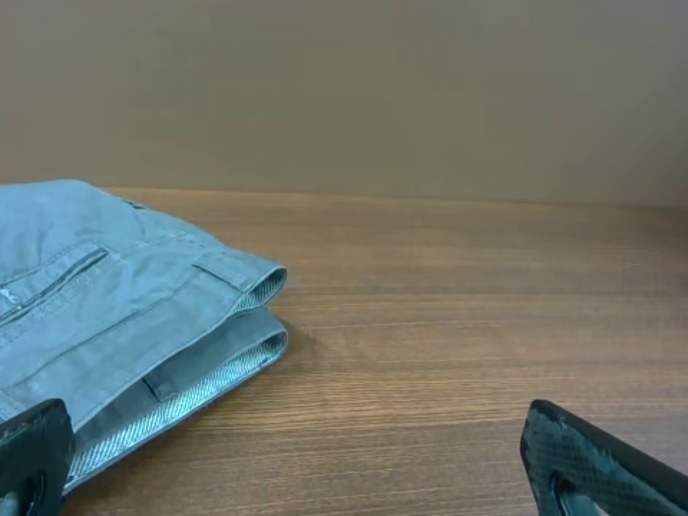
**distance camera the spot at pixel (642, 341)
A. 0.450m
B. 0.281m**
A

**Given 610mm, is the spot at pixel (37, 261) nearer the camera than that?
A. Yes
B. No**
A

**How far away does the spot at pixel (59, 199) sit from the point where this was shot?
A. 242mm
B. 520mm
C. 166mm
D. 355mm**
D

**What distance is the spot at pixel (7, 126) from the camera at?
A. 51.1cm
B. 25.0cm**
A

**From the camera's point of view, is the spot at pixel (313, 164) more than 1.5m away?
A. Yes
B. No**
B

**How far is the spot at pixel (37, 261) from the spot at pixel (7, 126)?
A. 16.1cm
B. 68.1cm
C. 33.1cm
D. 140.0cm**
C

